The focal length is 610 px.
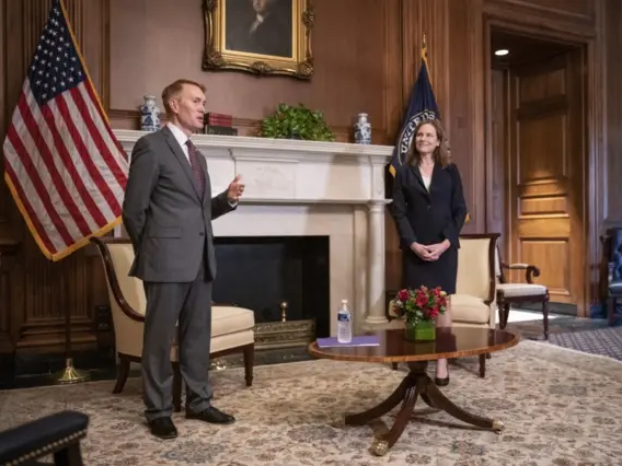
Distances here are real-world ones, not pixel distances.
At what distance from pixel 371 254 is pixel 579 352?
1.82 metres

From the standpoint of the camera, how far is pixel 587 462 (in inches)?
94.0

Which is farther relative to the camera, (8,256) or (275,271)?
(275,271)

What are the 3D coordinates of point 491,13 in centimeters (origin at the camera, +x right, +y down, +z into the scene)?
(189, -230, 636)

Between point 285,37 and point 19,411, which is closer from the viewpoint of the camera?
point 19,411

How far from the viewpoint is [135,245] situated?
280cm

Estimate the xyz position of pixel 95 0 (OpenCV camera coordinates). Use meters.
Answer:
(-1.60, -1.73, 4.56)

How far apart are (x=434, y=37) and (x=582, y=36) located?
2302 millimetres

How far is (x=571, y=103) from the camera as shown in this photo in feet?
23.6

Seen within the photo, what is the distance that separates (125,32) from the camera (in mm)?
4681

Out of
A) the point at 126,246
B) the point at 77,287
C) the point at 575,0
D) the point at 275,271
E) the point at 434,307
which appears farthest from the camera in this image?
the point at 575,0

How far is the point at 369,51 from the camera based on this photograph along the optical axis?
5.59 m

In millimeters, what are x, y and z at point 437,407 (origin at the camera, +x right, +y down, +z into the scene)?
(593, 818, 2846)

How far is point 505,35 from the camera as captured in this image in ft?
22.6

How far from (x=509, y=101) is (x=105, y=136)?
574cm

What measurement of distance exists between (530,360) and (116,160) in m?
3.23

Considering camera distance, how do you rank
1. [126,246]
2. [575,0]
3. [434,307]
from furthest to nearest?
1. [575,0]
2. [126,246]
3. [434,307]

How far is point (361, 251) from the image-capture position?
17.7ft

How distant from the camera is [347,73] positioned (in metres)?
5.49

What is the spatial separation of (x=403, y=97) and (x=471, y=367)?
265 centimetres

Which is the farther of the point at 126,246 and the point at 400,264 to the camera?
the point at 400,264

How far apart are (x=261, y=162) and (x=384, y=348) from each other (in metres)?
2.63

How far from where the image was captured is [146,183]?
8.95 feet
